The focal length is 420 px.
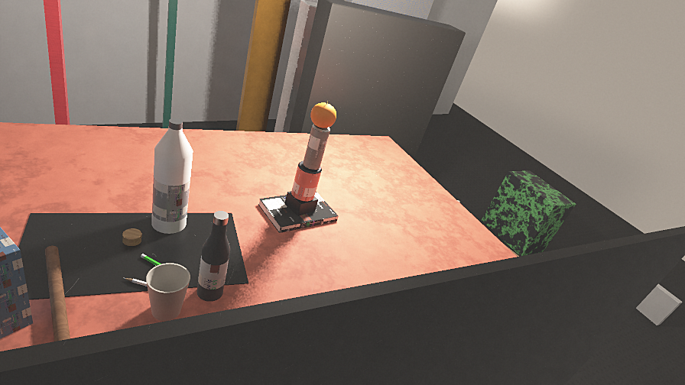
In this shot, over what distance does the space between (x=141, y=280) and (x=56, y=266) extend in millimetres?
173

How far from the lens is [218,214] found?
34.24 inches

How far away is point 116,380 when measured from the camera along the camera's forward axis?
39.5cm

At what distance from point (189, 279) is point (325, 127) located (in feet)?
1.786

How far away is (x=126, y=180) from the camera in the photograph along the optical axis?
49.33 inches

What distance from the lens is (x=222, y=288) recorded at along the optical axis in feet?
3.187

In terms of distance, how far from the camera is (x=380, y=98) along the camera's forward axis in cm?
224.0

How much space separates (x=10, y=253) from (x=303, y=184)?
718 mm

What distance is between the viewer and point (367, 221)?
1421 mm

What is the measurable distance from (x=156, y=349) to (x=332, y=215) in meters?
0.975

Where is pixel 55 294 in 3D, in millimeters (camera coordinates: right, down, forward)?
(-583, 207, 845)

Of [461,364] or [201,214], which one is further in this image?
[201,214]

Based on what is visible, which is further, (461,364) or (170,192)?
(170,192)

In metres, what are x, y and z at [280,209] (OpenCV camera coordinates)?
(-0.195, 0.054, 1.302)

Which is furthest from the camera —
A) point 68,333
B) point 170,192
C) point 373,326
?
point 170,192

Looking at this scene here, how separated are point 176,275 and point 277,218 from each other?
399 millimetres

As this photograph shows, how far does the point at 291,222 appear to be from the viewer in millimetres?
1262

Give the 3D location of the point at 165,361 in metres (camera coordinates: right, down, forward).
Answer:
(-0.174, 0.167, 0.410)

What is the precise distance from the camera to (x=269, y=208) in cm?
129.0

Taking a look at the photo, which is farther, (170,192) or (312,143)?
(312,143)

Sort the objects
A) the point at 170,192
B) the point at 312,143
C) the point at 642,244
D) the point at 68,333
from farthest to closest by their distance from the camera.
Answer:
the point at 312,143, the point at 170,192, the point at 642,244, the point at 68,333

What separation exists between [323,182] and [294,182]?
0.955 feet

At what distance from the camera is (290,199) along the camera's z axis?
1.306m
